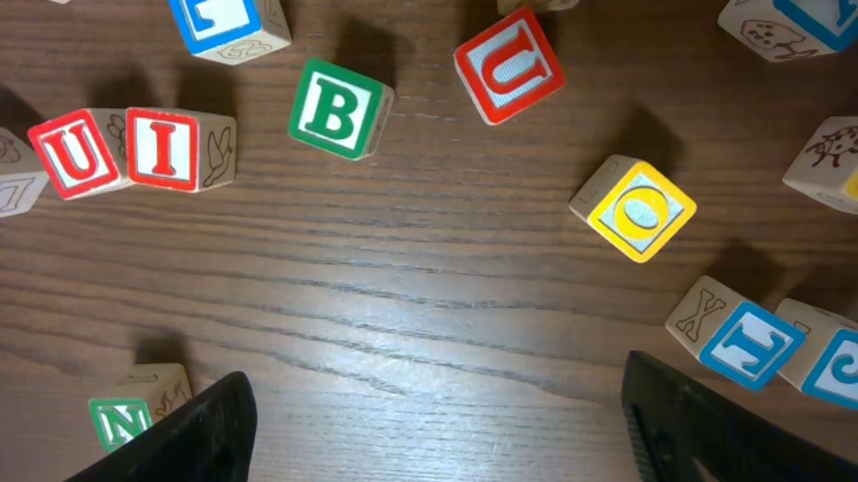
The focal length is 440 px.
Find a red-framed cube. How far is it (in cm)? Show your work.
Location: (180, 139)
Edge pixels: (179, 189), (182, 110)
Size in pixels = √((182 − 179)² + (189 − 110)²) = 79 px
Actual size ≈ 3.1 cm
Distance = focal length × actual size / size in pixels = 440 × 3.1 / 79 = 17.3 cm
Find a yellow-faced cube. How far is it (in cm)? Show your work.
Location: (630, 202)
Edge pixels: (594, 174), (670, 237)
Size in pixels = √((670 − 594)² + (237 − 174)²) = 99 px
Actual size ≈ 3.8 cm
Distance = focal length × actual size / size in pixels = 440 × 3.8 / 99 = 16.9 cm
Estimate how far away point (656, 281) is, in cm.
19.7
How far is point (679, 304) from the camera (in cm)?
19.9
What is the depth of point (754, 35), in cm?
15.9
